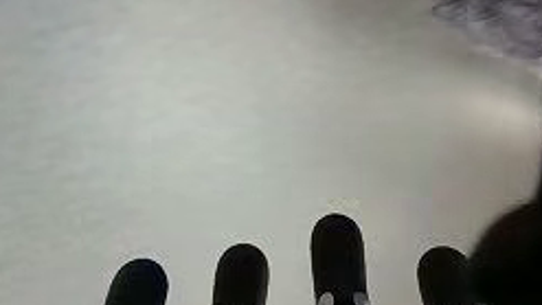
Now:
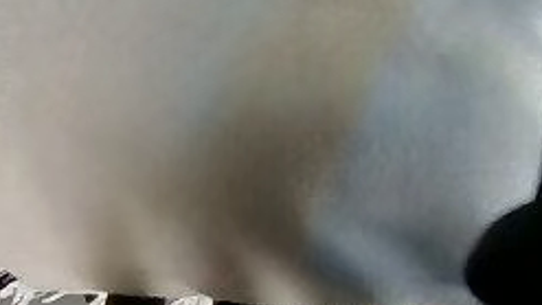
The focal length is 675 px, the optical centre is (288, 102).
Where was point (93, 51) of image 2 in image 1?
out of view
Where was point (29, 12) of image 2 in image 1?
out of view
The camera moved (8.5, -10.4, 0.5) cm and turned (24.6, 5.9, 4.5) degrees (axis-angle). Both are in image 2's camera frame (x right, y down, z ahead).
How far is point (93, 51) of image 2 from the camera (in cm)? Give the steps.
Match in image 1: out of view, so can't triangulate
Estimated depth: about 11.3 cm
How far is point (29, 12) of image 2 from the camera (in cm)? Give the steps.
Match in image 1: out of view, so can't triangulate
Estimated depth: about 11.4 cm
